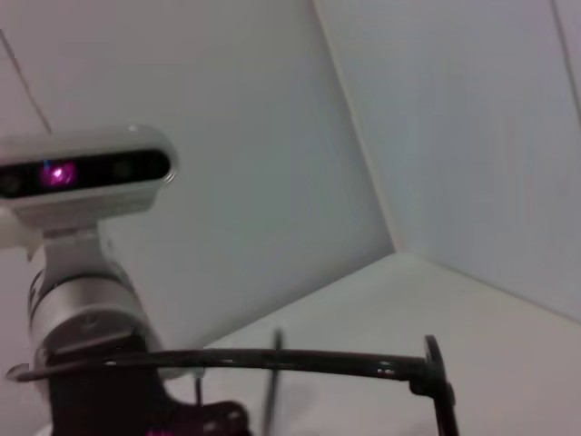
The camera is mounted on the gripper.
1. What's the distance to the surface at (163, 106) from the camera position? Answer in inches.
26.4
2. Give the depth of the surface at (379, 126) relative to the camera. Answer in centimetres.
70.3
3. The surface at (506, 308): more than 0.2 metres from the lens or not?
yes
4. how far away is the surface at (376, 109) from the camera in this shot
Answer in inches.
27.2
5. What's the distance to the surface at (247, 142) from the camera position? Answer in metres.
0.715
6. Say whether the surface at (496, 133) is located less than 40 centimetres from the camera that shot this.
no
